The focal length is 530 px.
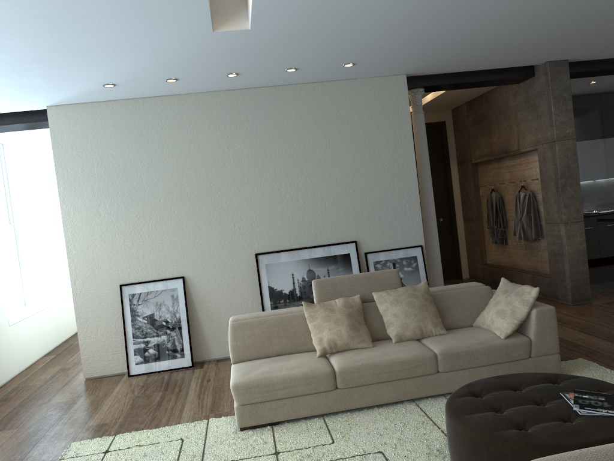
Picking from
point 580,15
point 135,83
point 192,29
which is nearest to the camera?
point 192,29

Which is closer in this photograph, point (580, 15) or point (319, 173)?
point (580, 15)

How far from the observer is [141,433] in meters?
4.07

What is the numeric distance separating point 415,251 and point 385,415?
2.73 metres

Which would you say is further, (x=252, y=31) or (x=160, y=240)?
(x=160, y=240)

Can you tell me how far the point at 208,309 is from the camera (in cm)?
599

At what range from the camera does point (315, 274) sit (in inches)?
239

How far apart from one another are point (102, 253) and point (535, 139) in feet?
18.0

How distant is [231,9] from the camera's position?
13.4 ft

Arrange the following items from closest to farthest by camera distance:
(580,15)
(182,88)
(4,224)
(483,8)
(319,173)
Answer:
1. (483,8)
2. (580,15)
3. (182,88)
4. (319,173)
5. (4,224)

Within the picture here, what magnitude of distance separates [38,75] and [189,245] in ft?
7.40

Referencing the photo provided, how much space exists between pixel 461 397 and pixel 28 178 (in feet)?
22.6

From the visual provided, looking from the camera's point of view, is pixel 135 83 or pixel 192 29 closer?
pixel 192 29

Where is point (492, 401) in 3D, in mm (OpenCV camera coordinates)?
(1061, 979, 3040)

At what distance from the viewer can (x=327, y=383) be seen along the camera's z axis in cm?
392

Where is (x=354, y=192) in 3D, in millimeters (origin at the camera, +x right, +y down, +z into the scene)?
(546, -435, 6172)

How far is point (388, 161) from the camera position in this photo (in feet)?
20.4

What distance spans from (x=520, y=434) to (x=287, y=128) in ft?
14.0

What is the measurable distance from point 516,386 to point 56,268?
23.5 feet

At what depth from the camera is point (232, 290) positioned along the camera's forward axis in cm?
602

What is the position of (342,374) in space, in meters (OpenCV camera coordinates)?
(0.26, 1.07, 3.94)

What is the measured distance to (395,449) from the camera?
3.32m

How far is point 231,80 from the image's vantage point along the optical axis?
5.58 meters
